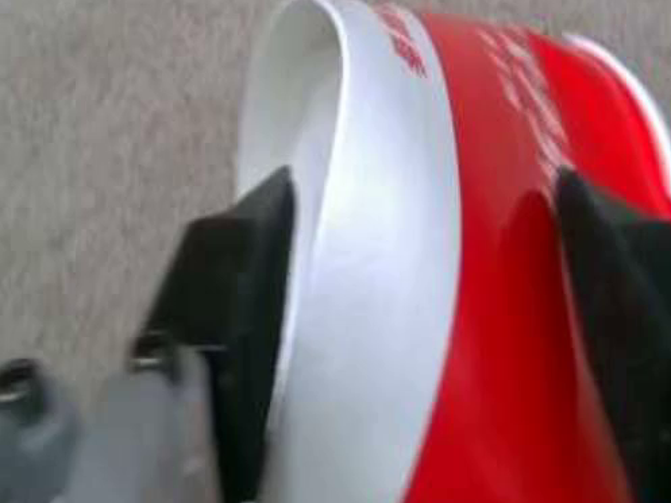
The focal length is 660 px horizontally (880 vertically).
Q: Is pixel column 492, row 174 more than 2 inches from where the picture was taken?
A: yes
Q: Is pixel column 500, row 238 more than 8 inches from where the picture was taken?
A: no
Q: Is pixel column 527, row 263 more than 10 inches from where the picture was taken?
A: no
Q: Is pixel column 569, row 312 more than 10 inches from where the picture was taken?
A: no
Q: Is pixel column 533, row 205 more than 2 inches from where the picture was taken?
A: yes
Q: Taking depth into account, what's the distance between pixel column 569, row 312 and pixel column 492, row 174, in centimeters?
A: about 2.4 centimeters
